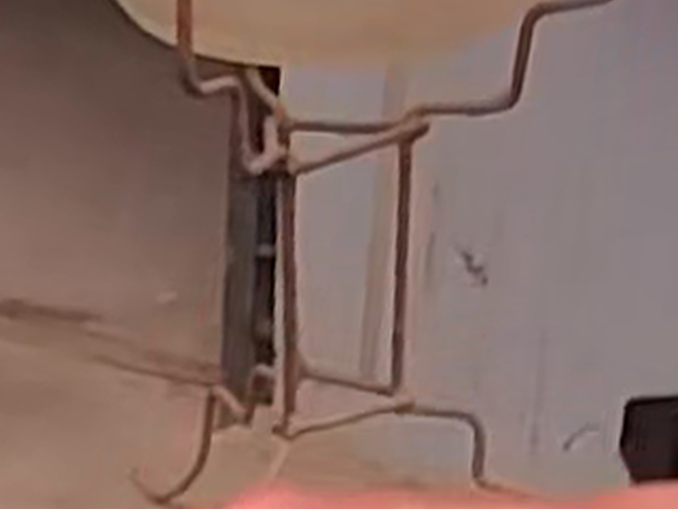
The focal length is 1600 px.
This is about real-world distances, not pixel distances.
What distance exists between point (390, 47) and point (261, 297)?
519 mm

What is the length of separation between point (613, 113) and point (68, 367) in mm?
677

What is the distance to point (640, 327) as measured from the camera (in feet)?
3.933

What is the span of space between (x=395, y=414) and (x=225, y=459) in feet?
0.938

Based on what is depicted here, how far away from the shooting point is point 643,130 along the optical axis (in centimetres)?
108.2

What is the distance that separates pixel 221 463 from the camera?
1315 millimetres

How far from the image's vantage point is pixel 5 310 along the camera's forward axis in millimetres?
1608

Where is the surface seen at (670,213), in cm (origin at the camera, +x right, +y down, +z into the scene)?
(23.0, -2.9, 113.2)

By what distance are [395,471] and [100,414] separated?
291mm

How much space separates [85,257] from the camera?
5.680 ft

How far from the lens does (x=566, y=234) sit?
1137 mm

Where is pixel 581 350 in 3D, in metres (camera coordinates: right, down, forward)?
(0.182, 0.073, 1.220)

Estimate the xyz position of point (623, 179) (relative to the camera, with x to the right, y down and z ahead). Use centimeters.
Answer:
(19.4, -5.1, 110.5)

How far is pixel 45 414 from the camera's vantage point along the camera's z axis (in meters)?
1.476

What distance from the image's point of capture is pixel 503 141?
1.072 metres

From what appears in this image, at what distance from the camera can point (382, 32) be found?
0.875 metres
